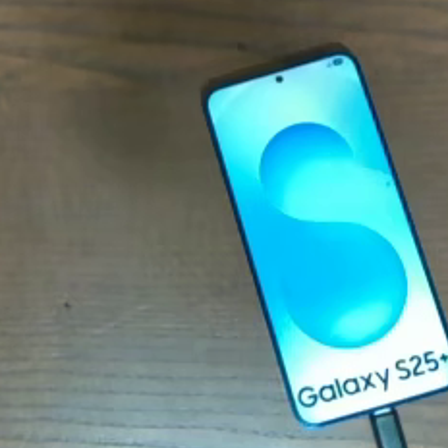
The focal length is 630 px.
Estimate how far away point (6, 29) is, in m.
0.314
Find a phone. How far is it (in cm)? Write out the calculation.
Position in the image: (365, 354)
Opposite edges: (280, 63), (381, 405)
Size in pixels = sqrt((381 - 280)^2 + (405 - 63)^2) = 357 px
True size ≈ 15.9 cm
Distance from the camera = focal length * true size / size in pixels = 630 * 15.9 / 357 = 28.1 cm
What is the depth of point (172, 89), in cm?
30.5
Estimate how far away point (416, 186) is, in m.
0.293
